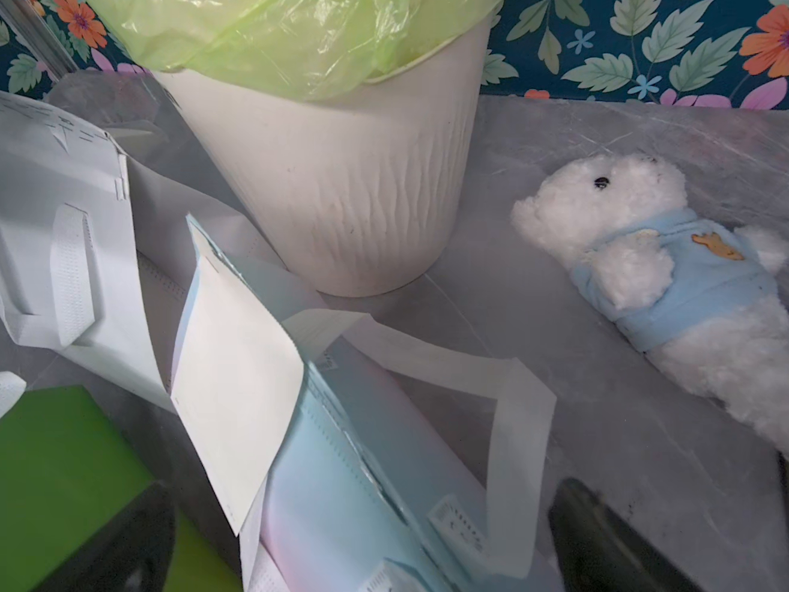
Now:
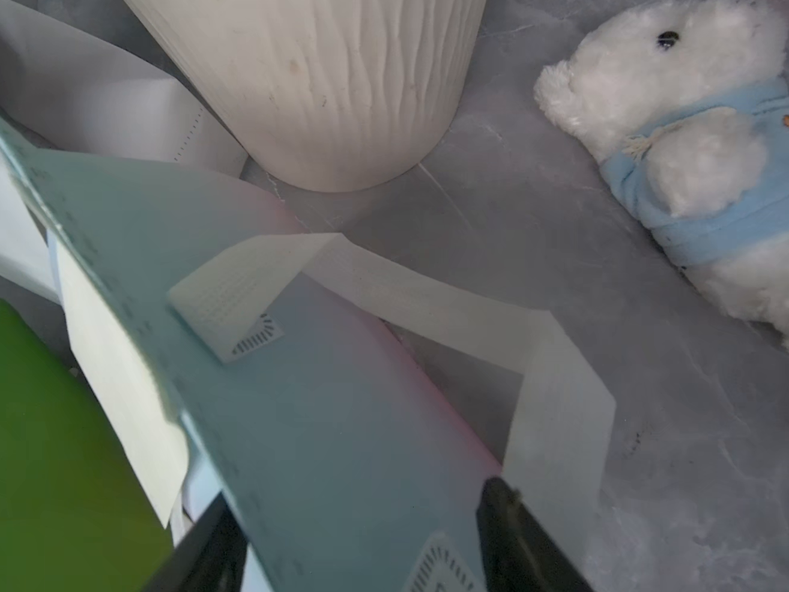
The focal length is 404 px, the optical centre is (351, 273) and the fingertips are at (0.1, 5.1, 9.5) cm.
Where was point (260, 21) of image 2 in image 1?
[314, 183]
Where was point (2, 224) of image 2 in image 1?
[113, 320]
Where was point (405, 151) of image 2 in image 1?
[413, 262]
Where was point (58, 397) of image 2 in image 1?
[122, 470]
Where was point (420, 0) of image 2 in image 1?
[418, 167]
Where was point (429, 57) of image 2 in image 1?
[427, 199]
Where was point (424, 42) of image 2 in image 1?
[423, 190]
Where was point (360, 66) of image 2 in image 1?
[378, 207]
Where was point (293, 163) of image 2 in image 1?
[325, 273]
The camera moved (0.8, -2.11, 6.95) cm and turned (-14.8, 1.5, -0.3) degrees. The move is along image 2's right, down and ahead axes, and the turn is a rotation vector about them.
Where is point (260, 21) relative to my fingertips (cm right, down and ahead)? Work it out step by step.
In image 1: (314, 183)
Lens distortion: small, but non-square pixels can throw off triangulation
Estimated depth ≈ 16.7 cm
Right of the camera ≈ -3.8 cm
Down from the camera ≈ -9.7 cm
Offset = (right, down, depth) − fingertips = (-3.8, -9.7, 16.7) − (0.1, 5.1, 9.5) = (-3.9, -14.8, 7.2) cm
Would the fingertips close on that exact spot? no
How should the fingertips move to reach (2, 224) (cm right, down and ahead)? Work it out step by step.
In image 1: (113, 320)
Lens distortion: small
Corrected for the turn = (113, 320) rotated by (14.8, -1.5, 0.3) degrees = (98, 214)
Parallax in x = 98 − 2 = 96 px
Pixels from centre = 98 − 351 = -253 px
Depth = (focal length × move right − pixels from centre × move ahead) ÷ parallax = (404 × 0.8 − (-253) × 6.95) ÷ 96 = (323.2 − (-1758.35)) ÷ 96 = 2081.55 ÷ 96 = 21.7 cm
Right of the camera ≈ -18.9 cm
Down from the camera ≈ -2.4 cm
Offset = (right, down, depth) − fingertips = (-18.9, -2.4, 21.7) − (0.1, 5.1, 9.5) = (-19.0, -7.5, 12.2) cm
Would the fingertips close on that exact spot? no
